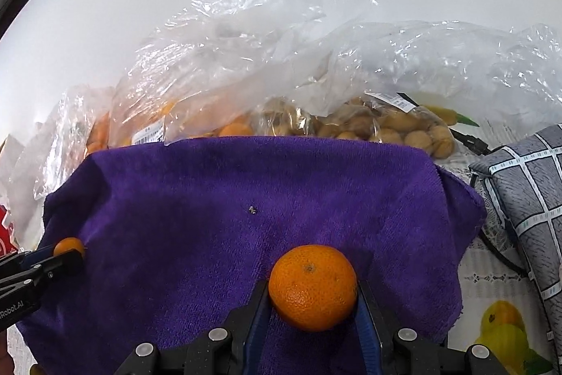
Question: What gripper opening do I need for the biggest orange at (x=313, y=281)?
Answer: 3.8 cm

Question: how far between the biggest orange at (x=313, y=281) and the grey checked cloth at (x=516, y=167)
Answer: 15.0 cm

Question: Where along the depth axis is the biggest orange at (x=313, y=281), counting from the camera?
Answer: 9.8 cm

